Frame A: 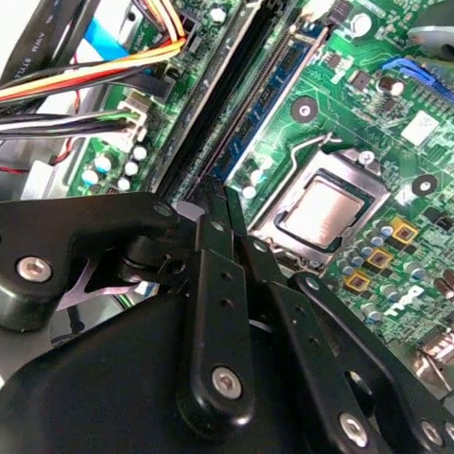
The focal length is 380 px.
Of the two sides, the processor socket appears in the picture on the right.
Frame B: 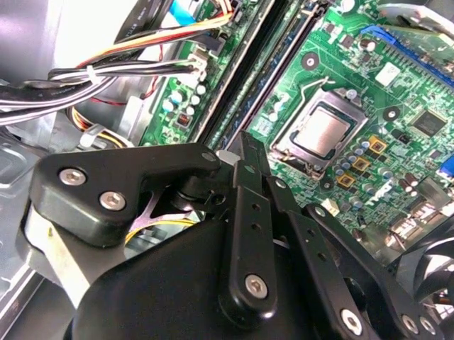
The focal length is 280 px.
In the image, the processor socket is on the right.
